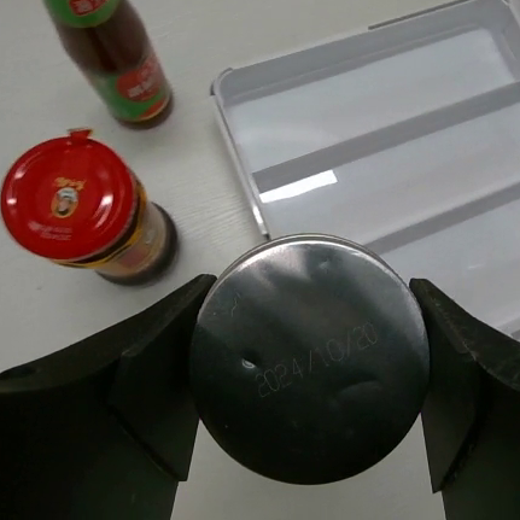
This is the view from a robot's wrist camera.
Question: Quick one: is the silver-capped shaker under 13cm wide?
A. No
B. Yes
Answer: B

Question: the silver-capped shaker vs the slim dark bottle, which is further away
A. the slim dark bottle
B. the silver-capped shaker
Answer: A

Question: Is the red-lidded jar nearer the camera than the white tray, or is it the reverse?
A. the white tray
B. the red-lidded jar
Answer: B

Question: How far apart are the white tray at (436,170) and the slim dark bottle at (104,44) in real space, point to point?
A. 56.7cm
B. 26.4cm
Answer: B

